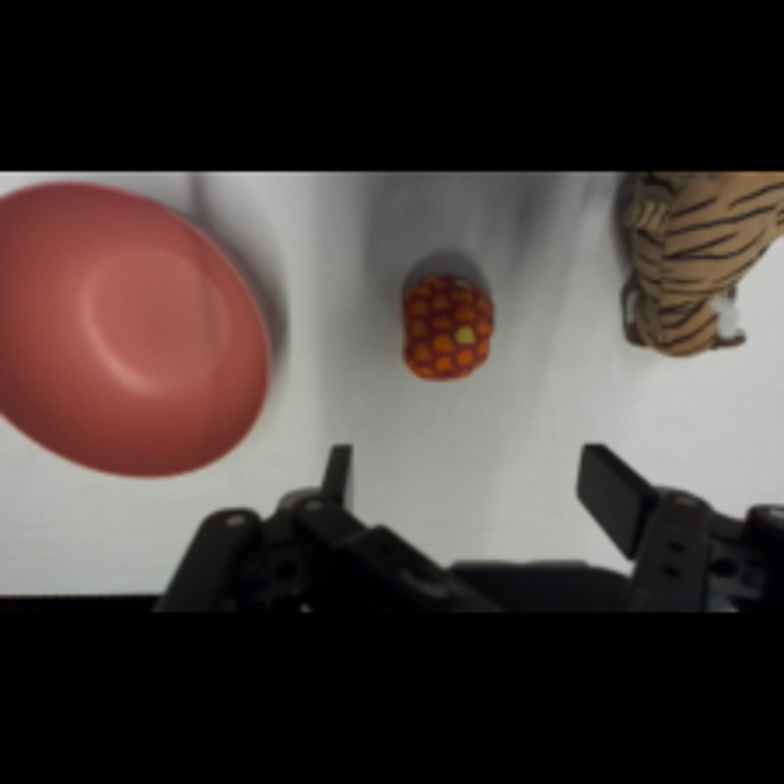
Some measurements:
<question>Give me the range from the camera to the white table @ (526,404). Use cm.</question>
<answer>32.4 cm</answer>
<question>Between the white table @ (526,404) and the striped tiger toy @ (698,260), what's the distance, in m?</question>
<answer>0.140 m</answer>
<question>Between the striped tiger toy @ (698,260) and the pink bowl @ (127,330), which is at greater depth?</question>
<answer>the pink bowl</answer>
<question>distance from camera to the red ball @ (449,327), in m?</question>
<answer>0.251 m</answer>
